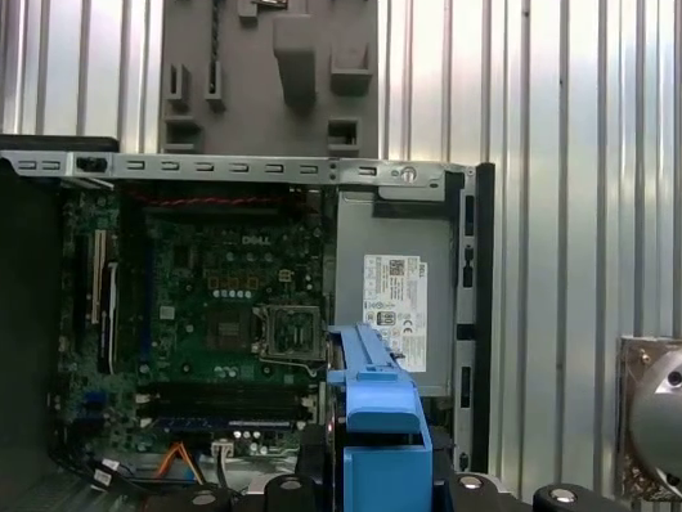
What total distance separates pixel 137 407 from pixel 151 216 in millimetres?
173

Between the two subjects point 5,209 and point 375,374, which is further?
point 5,209

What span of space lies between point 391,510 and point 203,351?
380mm

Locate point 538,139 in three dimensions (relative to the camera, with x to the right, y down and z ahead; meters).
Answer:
(0.198, -0.117, 0.512)

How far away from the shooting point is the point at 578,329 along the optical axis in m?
0.509

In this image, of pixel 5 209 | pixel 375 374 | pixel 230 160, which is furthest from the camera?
pixel 5 209

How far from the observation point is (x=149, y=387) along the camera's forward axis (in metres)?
0.464

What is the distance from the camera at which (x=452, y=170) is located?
1.091 feet

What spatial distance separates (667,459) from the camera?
46.5 centimetres

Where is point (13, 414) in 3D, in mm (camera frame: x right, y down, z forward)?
(-248, 120, 381)

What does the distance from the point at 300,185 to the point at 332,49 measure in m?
0.199

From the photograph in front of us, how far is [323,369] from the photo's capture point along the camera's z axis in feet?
1.572

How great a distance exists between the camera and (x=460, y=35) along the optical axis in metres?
0.512

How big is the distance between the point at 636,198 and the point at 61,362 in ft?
1.905

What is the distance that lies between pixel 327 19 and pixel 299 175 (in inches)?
9.76

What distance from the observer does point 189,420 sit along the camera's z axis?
0.456m

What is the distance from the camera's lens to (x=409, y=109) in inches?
20.00

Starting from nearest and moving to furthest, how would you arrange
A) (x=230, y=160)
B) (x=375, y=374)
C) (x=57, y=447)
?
(x=375, y=374) < (x=230, y=160) < (x=57, y=447)

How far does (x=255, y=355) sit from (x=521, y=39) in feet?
1.346

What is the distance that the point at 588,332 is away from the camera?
50.9 cm

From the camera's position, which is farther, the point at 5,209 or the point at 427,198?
the point at 5,209

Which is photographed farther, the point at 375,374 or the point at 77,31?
the point at 77,31

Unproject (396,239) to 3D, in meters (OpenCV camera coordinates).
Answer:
(0.037, -0.011, 0.343)
